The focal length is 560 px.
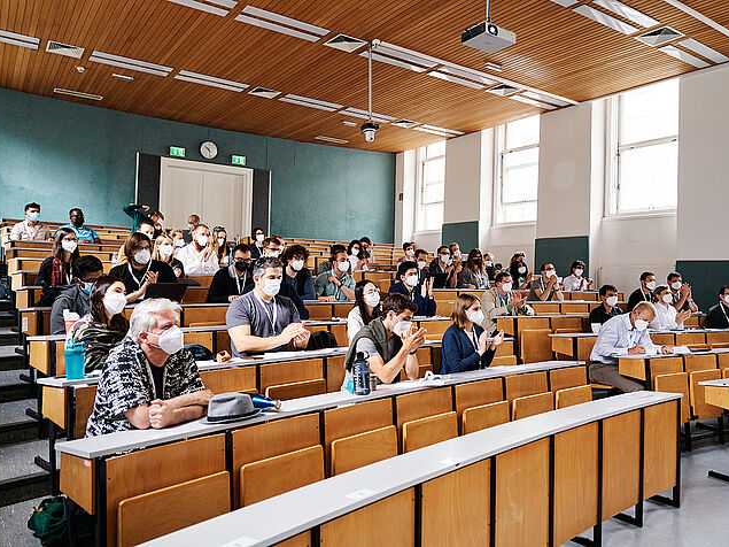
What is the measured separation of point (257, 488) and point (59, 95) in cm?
1080

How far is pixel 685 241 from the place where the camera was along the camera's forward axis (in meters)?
8.84

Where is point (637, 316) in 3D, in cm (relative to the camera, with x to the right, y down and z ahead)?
(257, 40, 522)

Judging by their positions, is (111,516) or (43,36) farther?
(43,36)

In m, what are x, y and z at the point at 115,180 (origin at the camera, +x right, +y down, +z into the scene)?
(-5.12, -1.90, 11.70)

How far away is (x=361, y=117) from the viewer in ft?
38.9

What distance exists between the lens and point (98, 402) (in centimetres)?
242

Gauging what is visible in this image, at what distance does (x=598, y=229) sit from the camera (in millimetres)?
10483

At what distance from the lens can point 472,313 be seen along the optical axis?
4083 millimetres

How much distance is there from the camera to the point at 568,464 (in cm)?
278

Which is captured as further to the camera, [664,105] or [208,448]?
[664,105]

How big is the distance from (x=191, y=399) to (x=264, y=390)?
3.48 ft

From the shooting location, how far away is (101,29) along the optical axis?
751cm

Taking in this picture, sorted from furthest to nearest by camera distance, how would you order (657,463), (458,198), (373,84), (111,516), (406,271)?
(458,198), (373,84), (406,271), (657,463), (111,516)

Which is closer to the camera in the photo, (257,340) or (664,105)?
(257,340)

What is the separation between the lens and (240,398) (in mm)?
2499

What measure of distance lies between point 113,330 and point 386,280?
6281 millimetres

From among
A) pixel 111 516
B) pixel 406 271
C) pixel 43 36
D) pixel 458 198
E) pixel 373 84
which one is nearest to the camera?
pixel 111 516

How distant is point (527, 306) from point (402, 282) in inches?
67.2

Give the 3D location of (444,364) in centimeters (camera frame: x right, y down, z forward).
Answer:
(58, 65, 401)

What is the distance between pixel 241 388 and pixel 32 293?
3.16 metres

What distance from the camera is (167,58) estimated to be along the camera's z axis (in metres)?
8.53

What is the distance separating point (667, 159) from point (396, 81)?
194 inches
